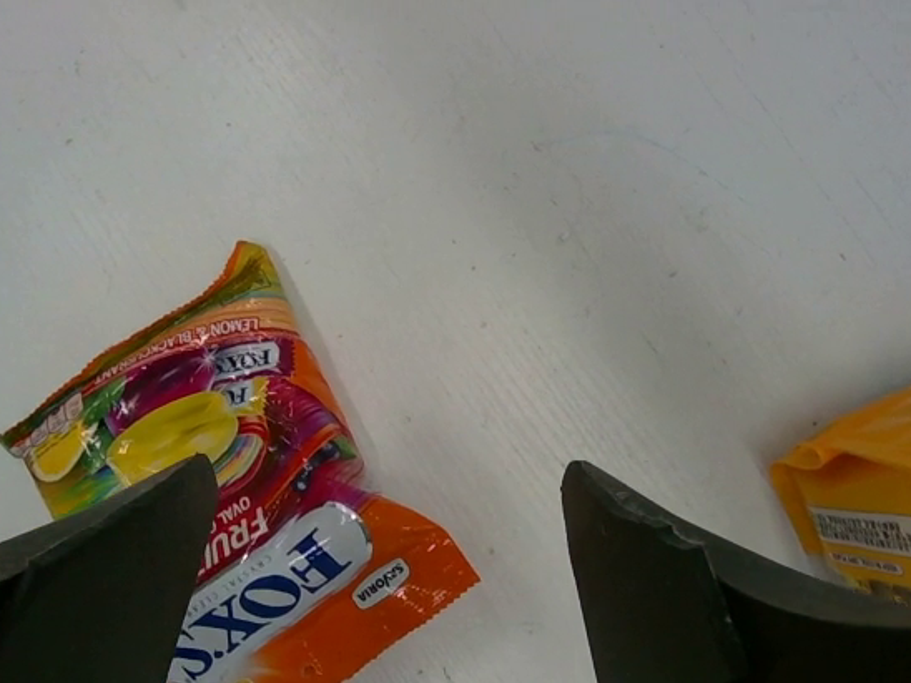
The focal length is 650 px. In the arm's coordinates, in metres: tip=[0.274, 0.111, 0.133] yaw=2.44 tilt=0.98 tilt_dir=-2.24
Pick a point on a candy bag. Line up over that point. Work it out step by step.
Candy bag: at (320, 572)
Where the gripper would land: (409, 470)
Gap right in the image ~ -0.029 m
Gap up in the image ~ -0.035 m
Image right, in the arm's axes = (cos(yaw), sin(yaw)) = (cos(2.44), sin(2.44)) = (-0.764, 0.645)
Image up, in the arm's axes = (-sin(yaw), cos(yaw)) = (-0.645, -0.764)
Move = gap right * image right + gap up * image up = -0.029 * (-0.764, 0.645) + (-0.035) * (-0.645, -0.764) = (0.045, 0.008) m
New position = tip + move = (0.274, 0.111) + (0.045, 0.008) = (0.319, 0.119) m
Length of the move = sqrt(0.045**2 + 0.008**2) = 0.046 m
Lined up before the move (within 0.02 m)? 0.046 >= 0.02, so no
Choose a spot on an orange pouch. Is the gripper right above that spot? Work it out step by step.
Orange pouch: at (863, 486)
Where the gripper would land: (409, 470)
Gap right in the image ~ 0.149 m
Gap up in the image ~ -0.003 m
Image right, in the arm's axes = (cos(yaw), sin(yaw)) = (cos(2.44), sin(2.44)) = (-0.764, 0.645)
Image up, in the arm's axes = (-sin(yaw), cos(yaw)) = (-0.645, -0.764)
Move = gap right * image right + gap up * image up = 0.149 * (-0.764, 0.645) + (-0.003) * (-0.645, -0.764) = (-0.112, 0.098) m
New position = tip + move = (0.274, 0.111) + (-0.112, 0.098) = (0.162, 0.209) m
Length of the move = sqrt((-0.112)**2 + 0.098**2) = 0.149 m
Lined up (within 0.02 m)? 0.149 >= 0.02, so no
